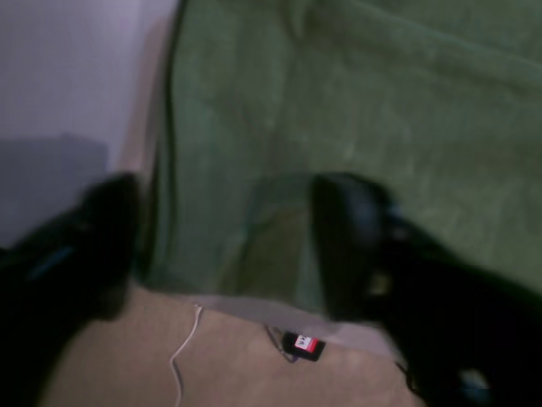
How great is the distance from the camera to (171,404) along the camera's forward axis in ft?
3.345

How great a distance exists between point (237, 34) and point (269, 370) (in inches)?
42.27

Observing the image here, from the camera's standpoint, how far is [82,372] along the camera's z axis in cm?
98.0

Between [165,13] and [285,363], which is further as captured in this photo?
[285,363]

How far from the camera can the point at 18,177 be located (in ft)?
0.392

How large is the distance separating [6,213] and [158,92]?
75mm

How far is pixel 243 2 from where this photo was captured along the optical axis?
0.349 ft

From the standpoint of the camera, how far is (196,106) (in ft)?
0.355

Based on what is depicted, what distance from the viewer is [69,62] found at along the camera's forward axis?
112mm

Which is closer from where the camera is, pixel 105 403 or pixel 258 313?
pixel 258 313

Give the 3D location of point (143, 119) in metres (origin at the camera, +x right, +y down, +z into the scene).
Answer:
(-0.043, -0.029, 0.116)

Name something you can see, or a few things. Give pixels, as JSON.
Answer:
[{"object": "t-shirt", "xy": [394, 105]}]

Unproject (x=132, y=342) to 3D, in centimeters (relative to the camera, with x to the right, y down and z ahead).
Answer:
(-40.1, 40.1, 96.5)

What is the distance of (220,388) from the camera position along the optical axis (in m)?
1.039

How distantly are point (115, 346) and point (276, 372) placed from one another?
1.567 ft

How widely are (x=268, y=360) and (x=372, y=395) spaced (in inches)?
13.07

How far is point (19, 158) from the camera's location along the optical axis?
0.118 metres
